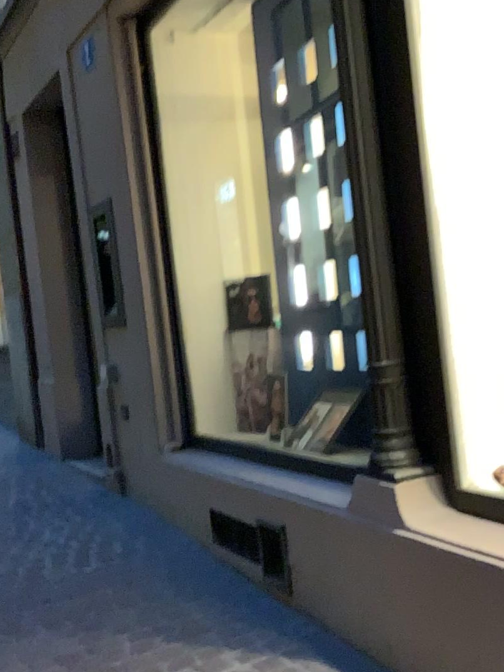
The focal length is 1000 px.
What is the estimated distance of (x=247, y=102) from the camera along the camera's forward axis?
16.2ft

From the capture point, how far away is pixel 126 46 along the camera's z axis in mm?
4747

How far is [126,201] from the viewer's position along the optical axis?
4.83 metres

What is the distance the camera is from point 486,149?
284cm

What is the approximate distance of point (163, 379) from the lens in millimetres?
4825

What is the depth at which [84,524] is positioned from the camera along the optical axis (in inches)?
191

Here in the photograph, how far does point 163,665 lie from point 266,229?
223 cm

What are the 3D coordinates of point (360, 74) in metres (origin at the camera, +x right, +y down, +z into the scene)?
(0.31, -0.74, 2.84)

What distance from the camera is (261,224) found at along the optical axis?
487 centimetres

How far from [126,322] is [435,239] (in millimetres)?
2518

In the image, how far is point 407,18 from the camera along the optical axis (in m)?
2.78

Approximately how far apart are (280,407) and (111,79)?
177cm

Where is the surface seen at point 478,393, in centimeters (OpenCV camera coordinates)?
(64, 16, 282)

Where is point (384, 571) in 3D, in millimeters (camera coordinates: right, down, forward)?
(379, 677, 2842)

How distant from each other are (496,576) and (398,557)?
45 centimetres

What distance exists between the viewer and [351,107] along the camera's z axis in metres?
2.85
